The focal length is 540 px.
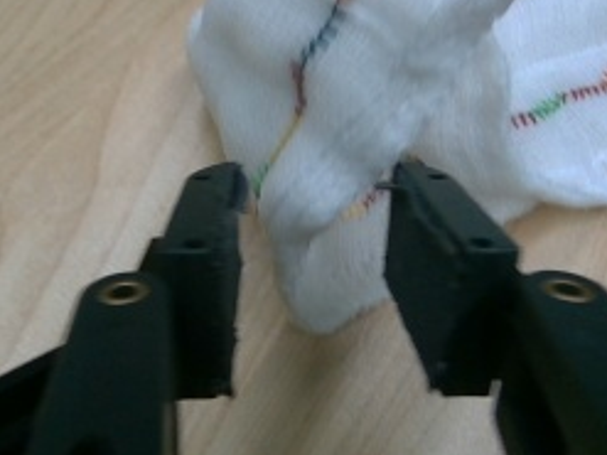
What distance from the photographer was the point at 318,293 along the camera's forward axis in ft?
0.432

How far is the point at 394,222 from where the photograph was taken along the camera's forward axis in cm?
10.2

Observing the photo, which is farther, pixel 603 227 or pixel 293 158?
pixel 603 227

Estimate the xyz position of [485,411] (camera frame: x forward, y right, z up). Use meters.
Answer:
(0.125, 0.042, -0.042)

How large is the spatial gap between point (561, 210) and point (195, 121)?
0.351 feet

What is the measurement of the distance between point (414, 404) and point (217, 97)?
8.9 centimetres

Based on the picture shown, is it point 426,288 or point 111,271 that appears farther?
point 111,271

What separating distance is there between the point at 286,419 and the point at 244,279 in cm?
3.5

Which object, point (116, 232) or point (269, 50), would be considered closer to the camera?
point (269, 50)

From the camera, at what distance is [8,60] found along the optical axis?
0.164 metres

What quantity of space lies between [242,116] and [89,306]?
0.069 metres

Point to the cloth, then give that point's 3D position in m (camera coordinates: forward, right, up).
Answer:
(399, 87), at (0.097, 0.017, 0.025)

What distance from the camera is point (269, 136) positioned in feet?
0.383

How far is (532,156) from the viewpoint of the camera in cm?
14.9

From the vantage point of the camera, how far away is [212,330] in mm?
79

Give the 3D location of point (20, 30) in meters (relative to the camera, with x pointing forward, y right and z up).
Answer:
(0.170, -0.093, 0.065)

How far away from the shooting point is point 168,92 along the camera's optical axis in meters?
0.161

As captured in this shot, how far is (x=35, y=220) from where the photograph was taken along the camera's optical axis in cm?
14.0
